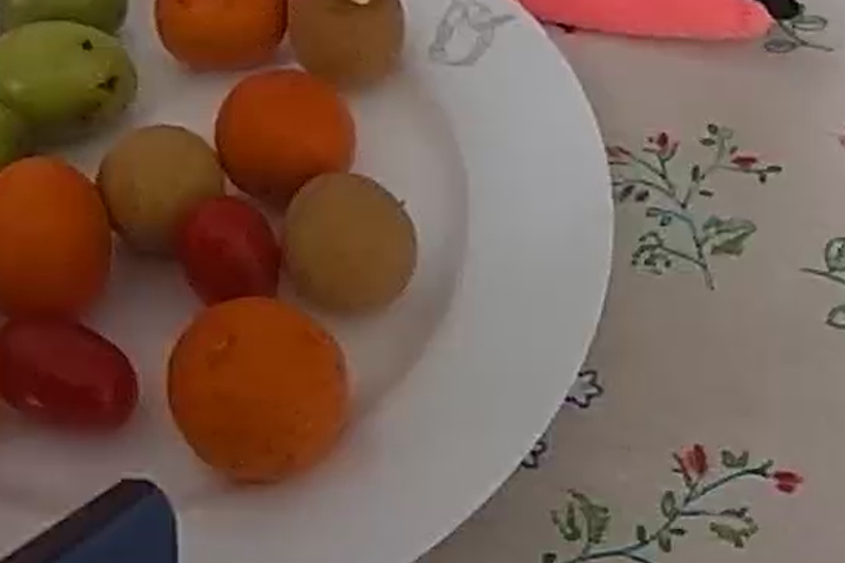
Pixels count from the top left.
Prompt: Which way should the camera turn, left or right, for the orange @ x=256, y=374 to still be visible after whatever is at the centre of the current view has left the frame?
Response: left

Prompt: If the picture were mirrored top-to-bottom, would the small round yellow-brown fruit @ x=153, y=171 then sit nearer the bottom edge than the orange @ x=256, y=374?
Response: yes

